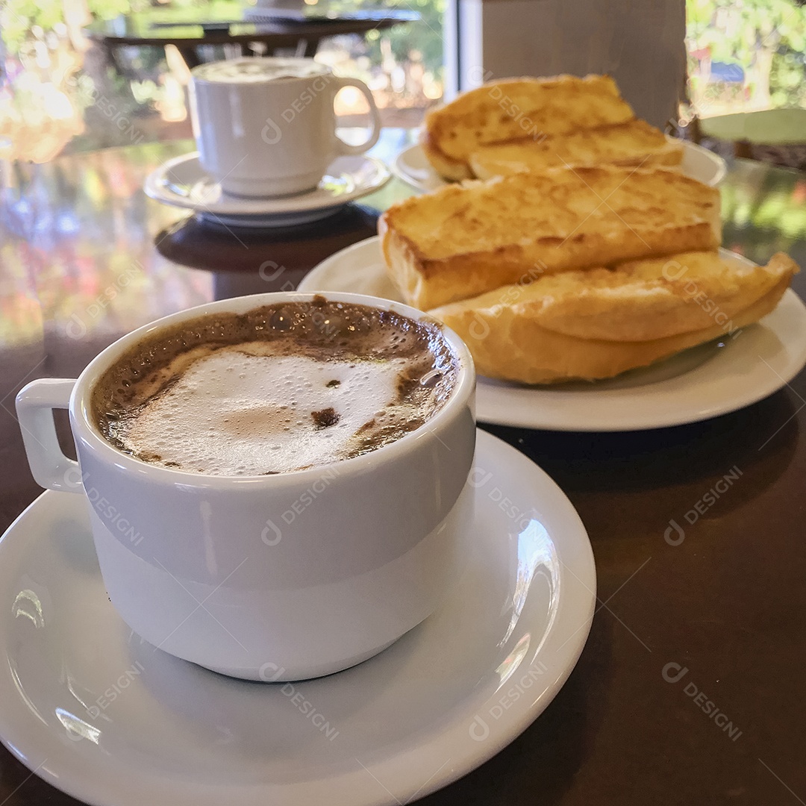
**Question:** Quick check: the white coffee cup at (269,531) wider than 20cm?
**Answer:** No

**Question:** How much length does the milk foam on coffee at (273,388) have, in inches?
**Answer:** Approx. 3.8in

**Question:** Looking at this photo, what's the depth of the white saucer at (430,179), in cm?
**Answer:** Approx. 62.7cm

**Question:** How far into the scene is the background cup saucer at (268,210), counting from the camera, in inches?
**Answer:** Approx. 23.9in

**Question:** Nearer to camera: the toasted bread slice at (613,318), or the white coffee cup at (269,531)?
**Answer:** The white coffee cup

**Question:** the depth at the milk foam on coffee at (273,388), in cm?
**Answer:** Approx. 32.6cm

